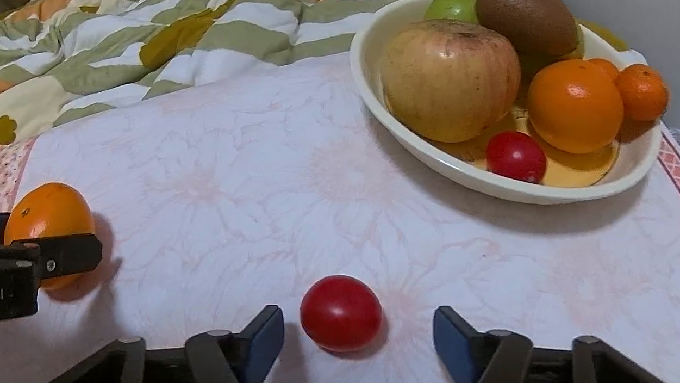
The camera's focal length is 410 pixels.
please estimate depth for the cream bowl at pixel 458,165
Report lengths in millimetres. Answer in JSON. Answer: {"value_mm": 173}
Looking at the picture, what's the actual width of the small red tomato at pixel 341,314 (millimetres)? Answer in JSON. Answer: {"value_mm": 31}
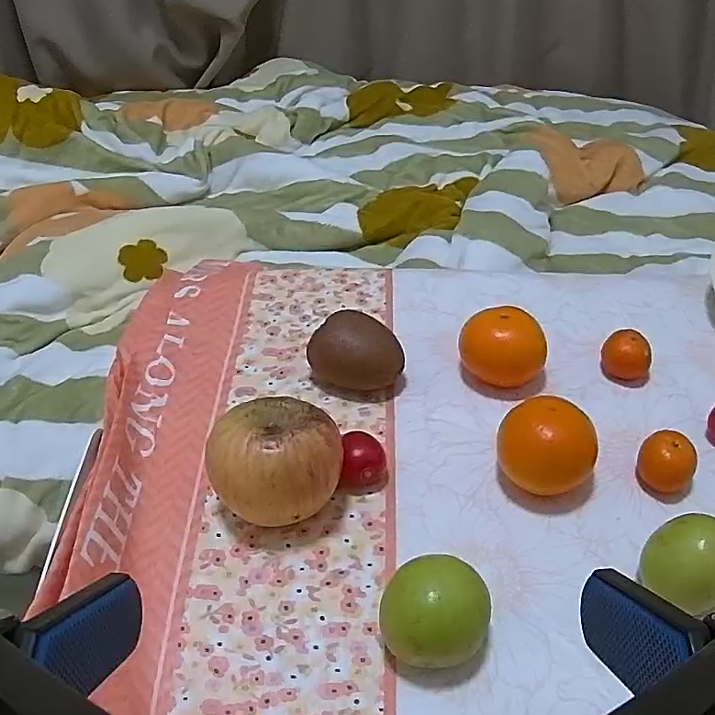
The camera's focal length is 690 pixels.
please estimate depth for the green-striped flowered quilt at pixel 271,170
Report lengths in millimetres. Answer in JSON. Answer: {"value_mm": 1008}
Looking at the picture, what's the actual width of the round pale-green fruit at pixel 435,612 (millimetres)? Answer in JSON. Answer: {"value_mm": 50}
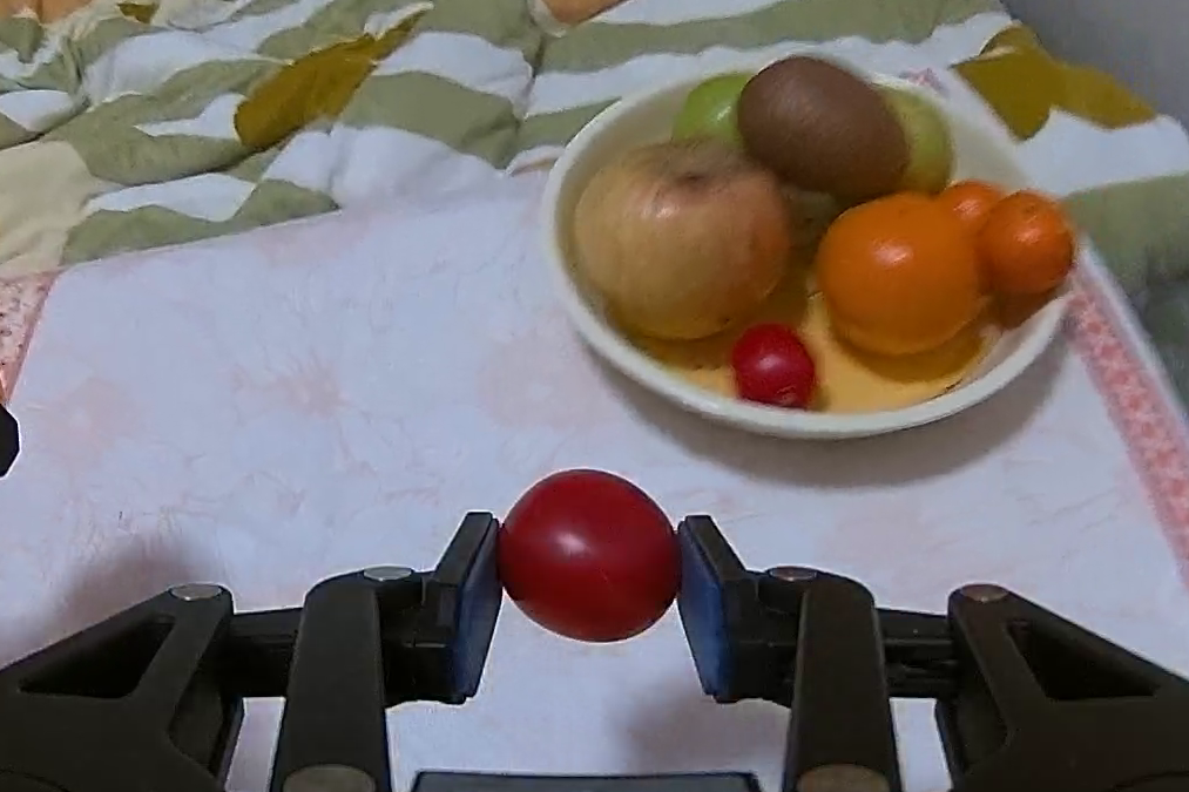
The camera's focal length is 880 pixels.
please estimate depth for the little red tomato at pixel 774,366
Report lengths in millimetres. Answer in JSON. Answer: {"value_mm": 272}
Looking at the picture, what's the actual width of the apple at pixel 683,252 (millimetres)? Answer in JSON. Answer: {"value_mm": 74}
